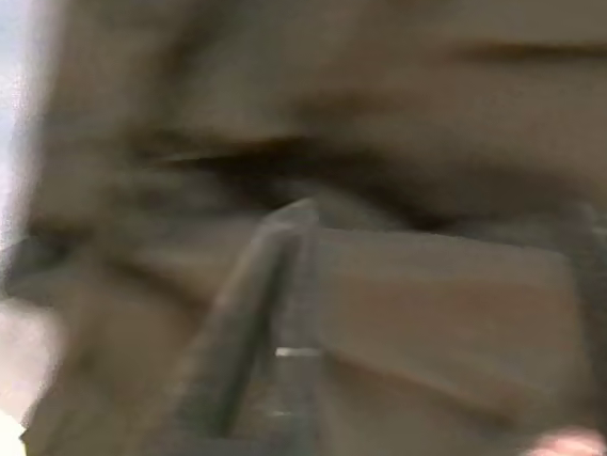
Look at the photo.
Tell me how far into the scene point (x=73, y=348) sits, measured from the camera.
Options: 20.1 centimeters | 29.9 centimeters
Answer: 20.1 centimeters
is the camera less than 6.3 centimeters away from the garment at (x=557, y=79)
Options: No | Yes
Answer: No
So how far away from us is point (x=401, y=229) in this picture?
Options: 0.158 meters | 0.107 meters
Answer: 0.158 meters
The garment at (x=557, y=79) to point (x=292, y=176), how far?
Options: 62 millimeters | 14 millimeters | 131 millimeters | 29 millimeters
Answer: 62 millimeters
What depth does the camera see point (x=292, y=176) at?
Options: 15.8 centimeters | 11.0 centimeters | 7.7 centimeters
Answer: 15.8 centimeters
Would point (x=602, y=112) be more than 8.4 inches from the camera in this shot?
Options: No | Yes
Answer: No
